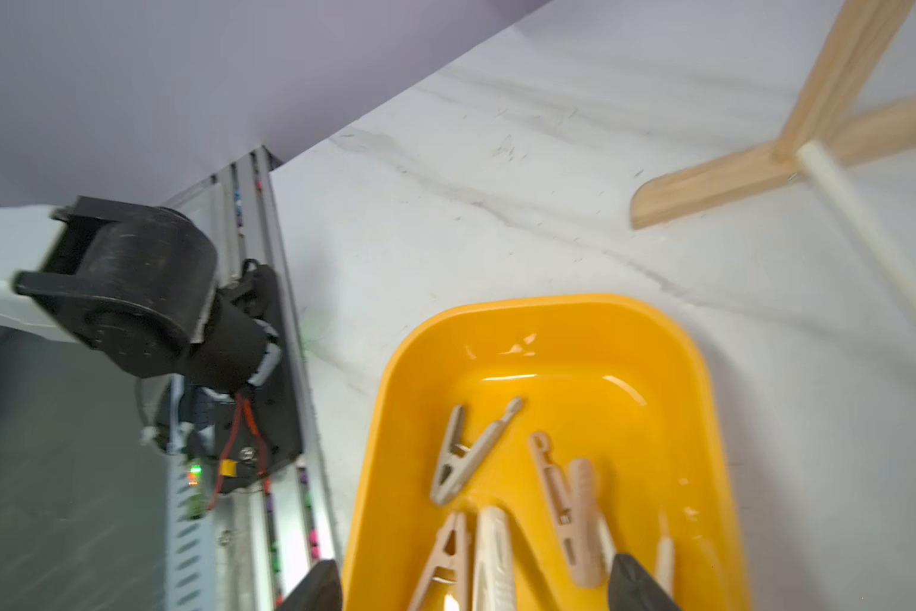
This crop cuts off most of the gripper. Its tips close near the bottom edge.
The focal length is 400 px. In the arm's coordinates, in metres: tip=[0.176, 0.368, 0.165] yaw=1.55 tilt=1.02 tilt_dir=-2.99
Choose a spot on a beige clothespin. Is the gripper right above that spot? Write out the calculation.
Beige clothespin: at (574, 511)
Spot straight below the gripper: (544, 596)
Error right in the picture ~ 0.020 m
Error up in the picture ~ 0.035 m
Picture right, in the arm's axes = (cos(yaw), sin(yaw)) = (cos(1.55), sin(1.55)) = (0.021, 1.000)
Picture up, in the arm's axes = (-sin(yaw), cos(yaw)) = (-1.000, 0.021)
Move = error right * picture right + error up * picture up = 0.020 * (0.021, 1.000) + 0.035 * (-1.000, 0.021) = (-0.035, 0.021) m
Goal = tip + move = (0.176, 0.368) + (-0.035, 0.021) = (0.141, 0.389) m
Length of the move = sqrt((-0.035)**2 + 0.021**2) = 0.041 m
Lined up (within 0.02 m)? 0.041 >= 0.02, so no
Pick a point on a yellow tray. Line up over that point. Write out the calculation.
Yellow tray: at (605, 371)
Spot straight below the gripper: (544, 596)
Error right in the picture ~ 0.049 m
Error up in the picture ~ 0.111 m
Picture right, in the arm's axes = (cos(yaw), sin(yaw)) = (cos(1.55), sin(1.55)) = (0.021, 1.000)
Picture up, in the arm's axes = (-sin(yaw), cos(yaw)) = (-1.000, 0.021)
Move = error right * picture right + error up * picture up = 0.049 * (0.021, 1.000) + 0.111 * (-1.000, 0.021) = (-0.110, 0.051) m
Goal = tip + move = (0.176, 0.368) + (-0.110, 0.051) = (0.066, 0.419) m
Length of the move = sqrt((-0.110)**2 + 0.051**2) = 0.121 m
Already lined up (within 0.02 m)? 0.121 >= 0.02, so no
